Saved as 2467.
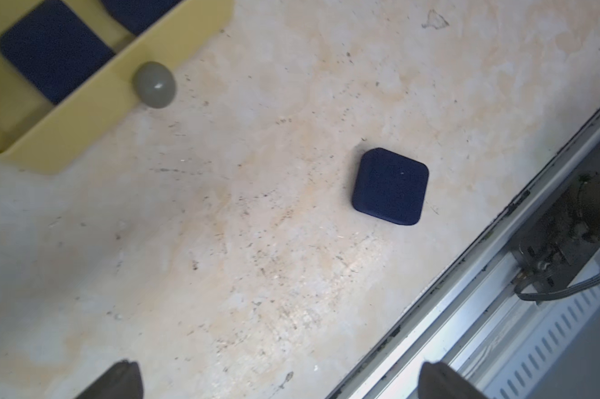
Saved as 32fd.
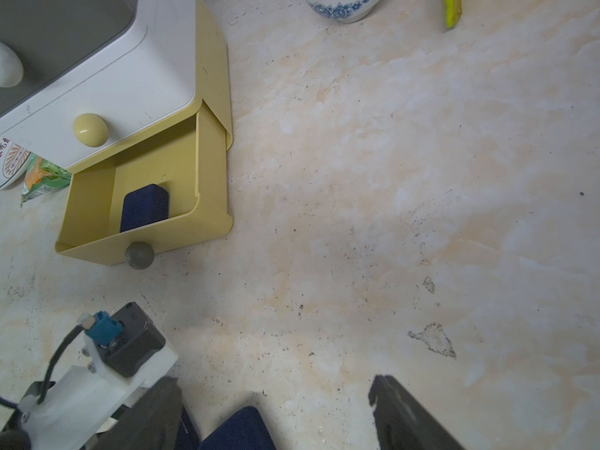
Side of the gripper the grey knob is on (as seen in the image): left
